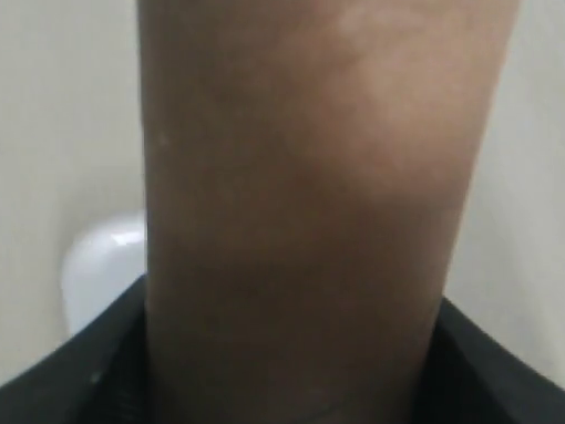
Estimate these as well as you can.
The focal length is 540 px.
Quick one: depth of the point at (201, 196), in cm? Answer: 6.6cm
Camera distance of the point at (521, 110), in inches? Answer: 17.2in
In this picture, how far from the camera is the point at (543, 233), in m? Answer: 0.403m
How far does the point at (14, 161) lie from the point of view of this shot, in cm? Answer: 30.8cm
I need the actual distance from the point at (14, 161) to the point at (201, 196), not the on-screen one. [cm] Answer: 28.1cm
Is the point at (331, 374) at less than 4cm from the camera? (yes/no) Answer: no
